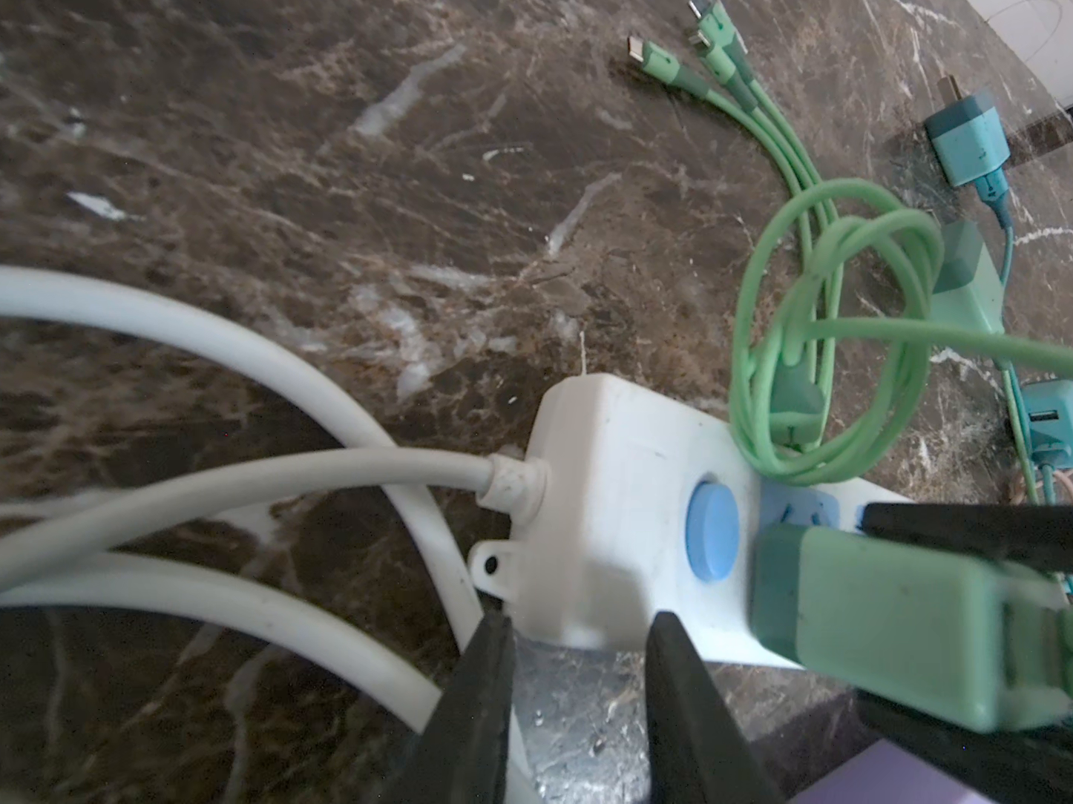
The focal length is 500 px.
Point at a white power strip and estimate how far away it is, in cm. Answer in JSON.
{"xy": [591, 564], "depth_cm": 9.6}
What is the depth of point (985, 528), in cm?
8.6
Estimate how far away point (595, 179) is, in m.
0.155
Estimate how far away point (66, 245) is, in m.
0.085
